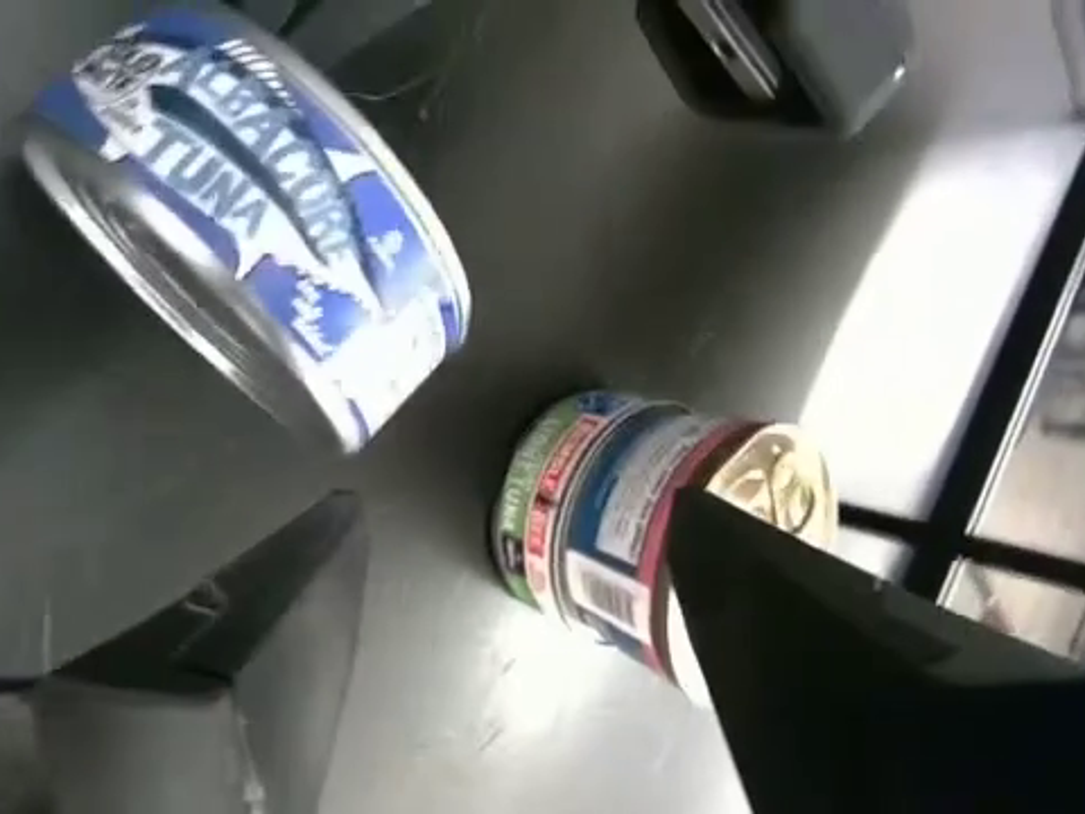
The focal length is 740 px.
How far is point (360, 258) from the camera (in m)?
0.11
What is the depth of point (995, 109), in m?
0.44
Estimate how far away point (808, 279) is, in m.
0.34
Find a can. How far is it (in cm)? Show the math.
Pixel: (233, 188)
Edges: (95, 50), (424, 379)
Apparent span = sqrt((424 - 95)^2 + (379 - 50)^2) = 465 px
Physical span: about 6.9 cm
Depth = focal length * physical span / apparent span = 740 * 6.9 / 465 = 11.0 cm
